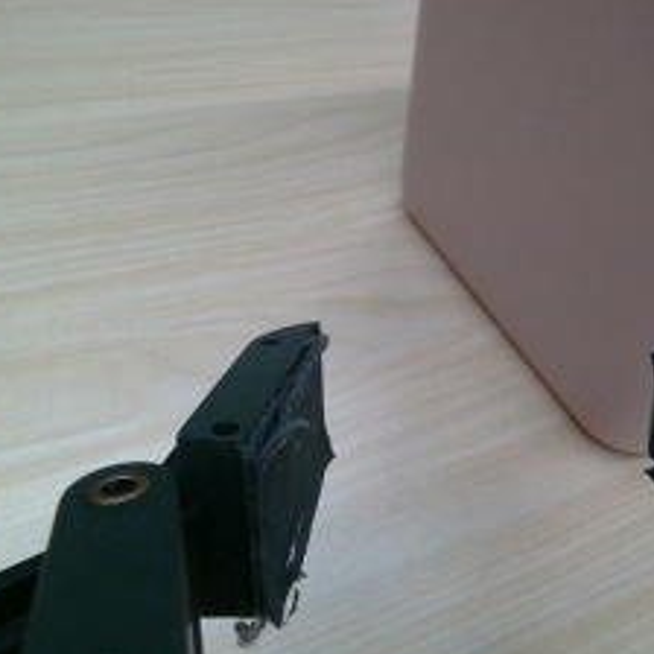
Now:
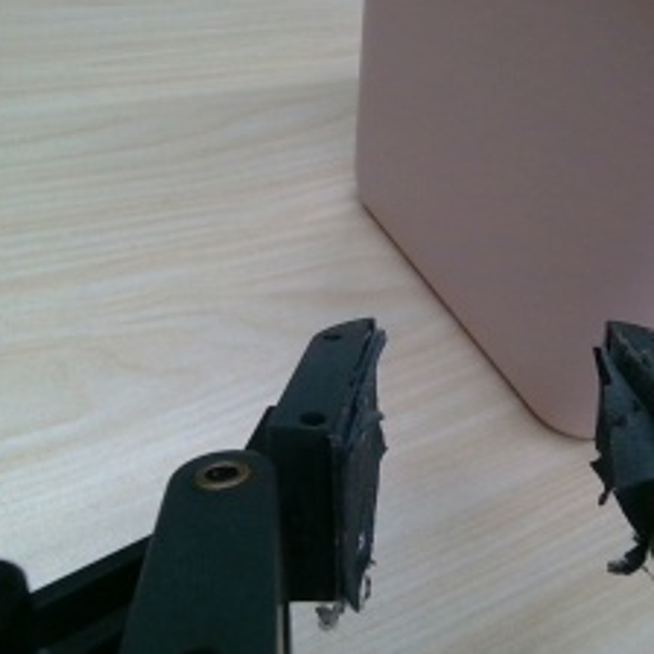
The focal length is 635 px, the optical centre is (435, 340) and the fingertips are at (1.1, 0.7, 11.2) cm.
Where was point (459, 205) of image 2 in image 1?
[510, 216]
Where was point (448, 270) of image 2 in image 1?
[495, 280]
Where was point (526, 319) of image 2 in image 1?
[577, 332]
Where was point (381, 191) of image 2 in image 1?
[426, 200]
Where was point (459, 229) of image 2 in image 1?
[509, 239]
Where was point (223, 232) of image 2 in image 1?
[271, 238]
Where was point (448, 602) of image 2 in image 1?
[496, 617]
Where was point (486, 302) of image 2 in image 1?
[534, 313]
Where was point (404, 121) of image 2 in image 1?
[457, 131]
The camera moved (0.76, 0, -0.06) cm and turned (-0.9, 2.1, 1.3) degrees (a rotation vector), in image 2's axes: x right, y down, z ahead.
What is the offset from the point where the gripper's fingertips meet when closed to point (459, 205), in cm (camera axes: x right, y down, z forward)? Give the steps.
Same point in image 1: (510, 216)
Lens distortion: small
With the camera's turn undone = (510, 216) rotated by (0.9, -2.1, -1.3) degrees = (484, 205)
Disparity in x = 484 - 459 = 25 px
Pixels from centre = 484 - 435 = 49 px
Depth = (focal length * move right - pixels from centre * move ahead) / disparity = (635 * 0.76 - 49 * (-0.06)) / 25 = (482.6 - (-2.94)) / 25 = 485.54 / 25 = 19.4 cm
Right of the camera = (x - centre x) * depth / focal length = (459 - 435) * 19.4 / 635 = 0.7 cm
Down from the camera = (y - centre y) * depth / focal length = (205 - 340) * 19.4 / 635 = -4.1 cm
Offset = (right, down, depth) - fingertips = (0.7, -4.1, 19.4) - (1.1, 0.7, 11.2) = (-0.4, -4.8, 8.2) cm
Would closing now pinch that exact spot? no
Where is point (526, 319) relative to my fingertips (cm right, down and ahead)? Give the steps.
Same point in image 1: (577, 332)
Lens distortion: small
With the camera's turn undone = (577, 332) rotated by (0.9, -2.1, -1.3) degrees = (552, 319)
Disparity in x = 552 - 526 = 26 px
Pixels from centre = 552 - 435 = 117 px
Depth = (focal length * move right - pixels from centre * move ahead) / disparity = (635 * 0.76 - 117 * (-0.06)) / 26 = (482.6 - (-7.02)) / 26 = 489.62 / 26 = 18.8 cm
Right of the camera = (x - centre x) * depth / focal length = (526 - 435) * 18.8 / 635 = 2.7 cm
Down from the camera = (y - centre y) * depth / focal length = (319 - 340) * 18.8 / 635 = -0.6 cm
Offset = (right, down, depth) - fingertips = (2.7, -0.6, 18.8) - (1.1, 0.7, 11.2) = (1.6, -1.3, 7.6) cm
Would closing now pinch that exact spot? no
